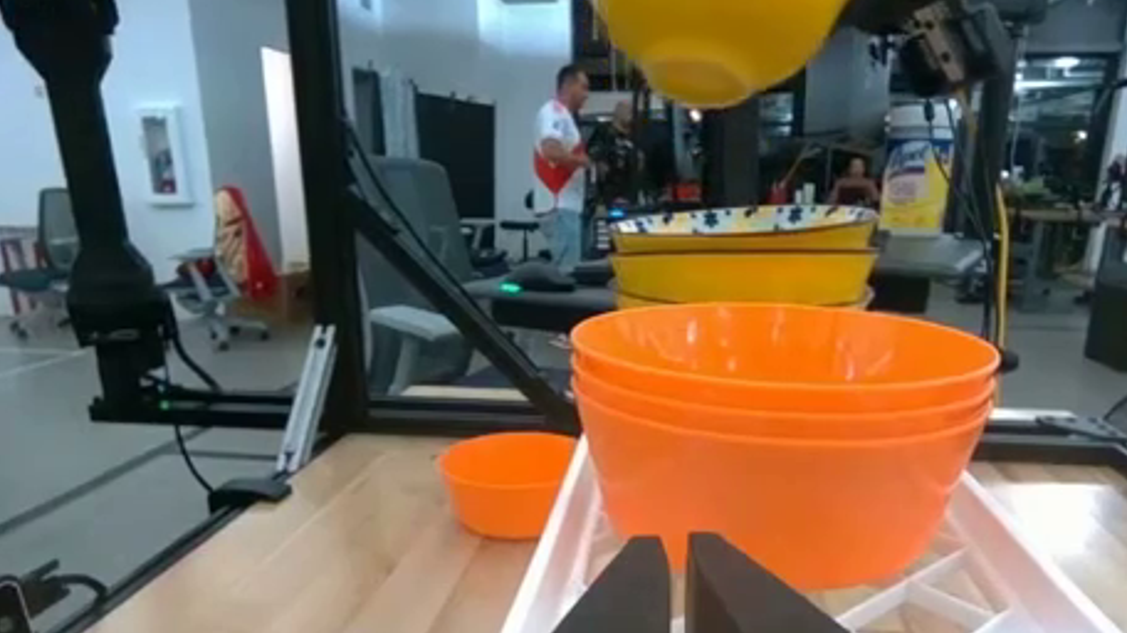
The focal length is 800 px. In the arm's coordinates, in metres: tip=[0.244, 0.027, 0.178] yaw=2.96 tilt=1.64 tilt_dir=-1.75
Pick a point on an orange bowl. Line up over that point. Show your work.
Orange bowl: pixel (831, 508)
Going straight down, the gripper lands: below the image
Offset right in the image ≈ 0.044 m
Offset up in the image ≈ 0.075 m
Image right, in the arm's axes = (cos(yaw), sin(yaw)) = (cos(2.96), sin(2.96)) = (-0.984, 0.181)
Image up, in the arm's axes = (-sin(yaw), cos(yaw)) = (-0.181, -0.984)
Move = offset right × image right + offset up × image up = 0.044 × (-0.984, 0.181) + 0.075 × (-0.181, -0.984) = (-0.057, -0.066) m
Goal = tip + move = (0.244, 0.027) + (-0.057, -0.066) = (0.187, -0.039) m
Length of the move = √((-0.057)² + (-0.066)²) = 0.087 m
Lined up before the move (within 0.02 m)? 0.087 ≥ 0.02, so no
